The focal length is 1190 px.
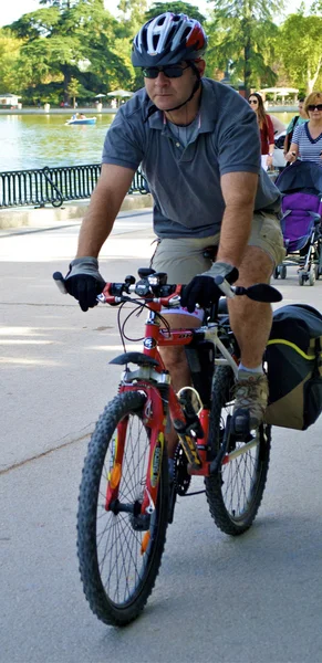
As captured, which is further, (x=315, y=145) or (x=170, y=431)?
(x=315, y=145)

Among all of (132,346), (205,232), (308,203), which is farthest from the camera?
(308,203)

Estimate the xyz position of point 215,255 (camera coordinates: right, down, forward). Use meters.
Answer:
(0.20, -0.28, 4.43)

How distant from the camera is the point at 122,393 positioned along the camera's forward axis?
3.63 meters

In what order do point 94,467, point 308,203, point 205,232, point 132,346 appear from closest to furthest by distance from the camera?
point 94,467
point 205,232
point 132,346
point 308,203

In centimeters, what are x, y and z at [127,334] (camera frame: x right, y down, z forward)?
(-24, 2, 873)

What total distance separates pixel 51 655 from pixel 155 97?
1.86 metres

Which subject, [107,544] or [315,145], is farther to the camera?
[315,145]

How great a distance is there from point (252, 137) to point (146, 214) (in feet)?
52.8

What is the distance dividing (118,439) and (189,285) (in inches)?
21.5

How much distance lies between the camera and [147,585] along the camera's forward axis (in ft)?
12.7

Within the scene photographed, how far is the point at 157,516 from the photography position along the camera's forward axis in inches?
151

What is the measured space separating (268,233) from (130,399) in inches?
41.2

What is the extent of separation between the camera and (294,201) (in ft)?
35.9

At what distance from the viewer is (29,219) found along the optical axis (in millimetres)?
18125

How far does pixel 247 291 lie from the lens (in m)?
3.60

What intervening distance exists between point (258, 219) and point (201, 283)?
990mm

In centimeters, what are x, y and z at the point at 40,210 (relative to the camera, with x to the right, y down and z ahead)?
(-189, -190, 1855)

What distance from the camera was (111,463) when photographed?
3637 millimetres

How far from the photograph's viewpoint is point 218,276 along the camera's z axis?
137 inches

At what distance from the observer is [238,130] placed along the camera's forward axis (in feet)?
13.3

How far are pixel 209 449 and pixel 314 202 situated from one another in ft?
23.1
